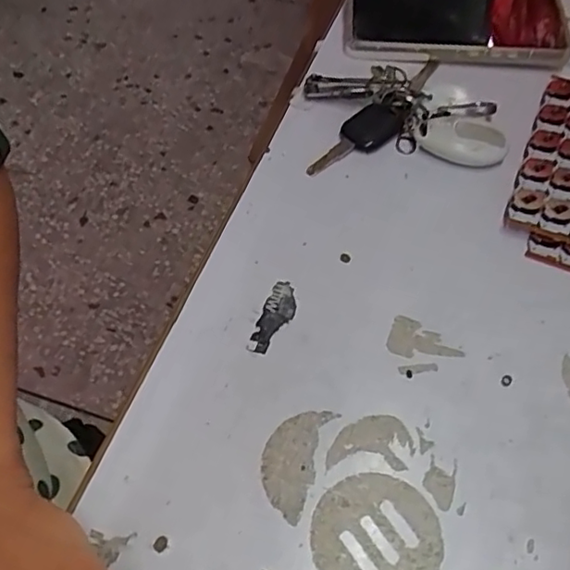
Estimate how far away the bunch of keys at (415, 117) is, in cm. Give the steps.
Edges: (311, 164), (505, 154)
True span ≈ 13.0 cm
Span in the image = sqrt((505 - 311)^2 + (164 - 154)^2) = 194 px
Focal length ≈ 600 px
Depth = focal length * true span / span in the image = 600 * 13.0 / 194 = 40.2 cm
